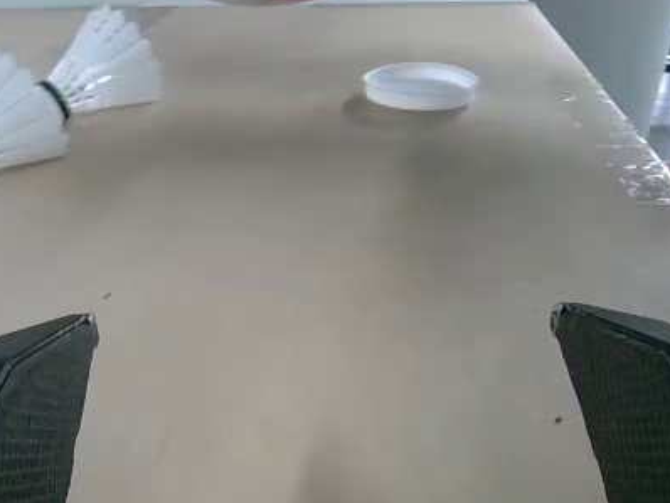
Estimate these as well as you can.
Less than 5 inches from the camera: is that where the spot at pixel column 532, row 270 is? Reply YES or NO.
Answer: NO
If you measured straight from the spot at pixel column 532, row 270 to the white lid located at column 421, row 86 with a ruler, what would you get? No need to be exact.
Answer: Best guess: 9 inches.
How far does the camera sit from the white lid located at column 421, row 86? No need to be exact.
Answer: About 16 inches from the camera.
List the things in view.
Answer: Shuttlecocks, a round white lid or dish, clear tape, gripper fingers, a tabletop
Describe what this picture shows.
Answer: A camera between two dark gripper fingers looks across a beige tabletop with white shuttlecocks at the upper left and a shallow round white lid or dish towards the back.
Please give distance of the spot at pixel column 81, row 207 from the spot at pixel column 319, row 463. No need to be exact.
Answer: The distance is about 7 inches.
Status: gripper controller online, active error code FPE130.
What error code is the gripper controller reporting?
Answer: The gripper controller is reporting error code FPE130.
